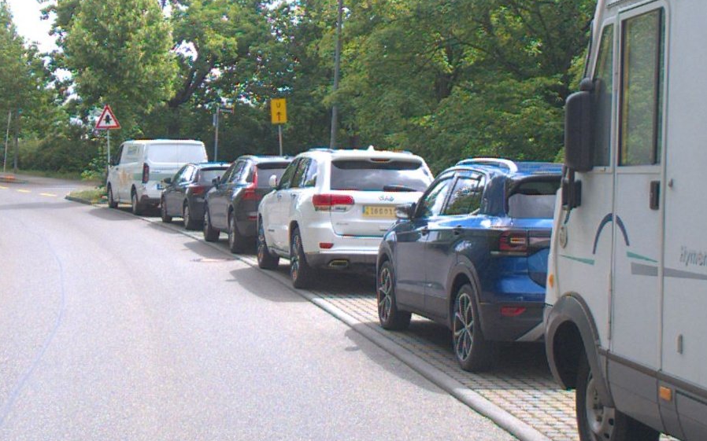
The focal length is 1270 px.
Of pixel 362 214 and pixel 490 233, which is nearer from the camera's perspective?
pixel 490 233

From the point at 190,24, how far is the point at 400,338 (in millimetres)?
47838

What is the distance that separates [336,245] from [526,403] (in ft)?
23.8

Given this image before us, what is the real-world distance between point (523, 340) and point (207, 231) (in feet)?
52.9

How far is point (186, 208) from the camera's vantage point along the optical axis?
94.1 ft

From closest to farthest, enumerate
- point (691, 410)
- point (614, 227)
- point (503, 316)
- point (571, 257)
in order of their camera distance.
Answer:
1. point (691, 410)
2. point (614, 227)
3. point (571, 257)
4. point (503, 316)

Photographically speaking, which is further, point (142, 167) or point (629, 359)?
point (142, 167)

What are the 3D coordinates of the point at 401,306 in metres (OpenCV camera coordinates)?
(0.45, 0.78, 12.13)

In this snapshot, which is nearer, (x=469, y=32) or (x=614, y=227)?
(x=614, y=227)

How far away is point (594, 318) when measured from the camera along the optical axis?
6381 millimetres

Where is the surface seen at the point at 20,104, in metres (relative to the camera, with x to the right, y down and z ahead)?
(-15.53, -5.18, 58.23)

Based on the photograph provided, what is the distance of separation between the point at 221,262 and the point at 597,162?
49.5ft

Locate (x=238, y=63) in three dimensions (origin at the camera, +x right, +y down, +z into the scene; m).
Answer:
(-5.50, -7.14, 60.16)

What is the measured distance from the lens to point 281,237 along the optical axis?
58.0 feet

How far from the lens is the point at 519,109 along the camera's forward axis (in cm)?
2688

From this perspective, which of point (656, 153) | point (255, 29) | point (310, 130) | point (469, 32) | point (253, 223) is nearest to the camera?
point (656, 153)

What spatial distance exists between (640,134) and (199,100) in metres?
57.4

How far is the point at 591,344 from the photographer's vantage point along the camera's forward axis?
6960 mm

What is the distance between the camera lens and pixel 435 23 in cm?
2765

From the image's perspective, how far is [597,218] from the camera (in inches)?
249

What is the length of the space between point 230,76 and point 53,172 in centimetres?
957

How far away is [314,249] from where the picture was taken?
1580cm

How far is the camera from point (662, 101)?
18.7ft
